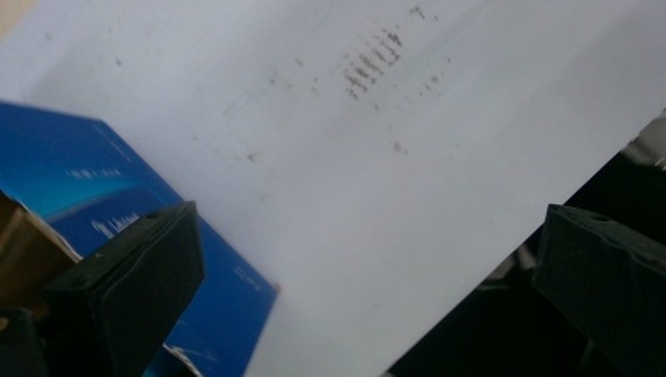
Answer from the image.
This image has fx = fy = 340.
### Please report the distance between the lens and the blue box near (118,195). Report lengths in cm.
25.6 centimetres.

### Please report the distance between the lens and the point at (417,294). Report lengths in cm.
35.4 centimetres.

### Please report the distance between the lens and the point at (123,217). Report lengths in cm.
24.0 centimetres.

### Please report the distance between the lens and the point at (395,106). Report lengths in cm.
33.6 centimetres.

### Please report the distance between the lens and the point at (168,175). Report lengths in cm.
33.9 centimetres.

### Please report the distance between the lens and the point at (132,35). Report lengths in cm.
32.7 centimetres.

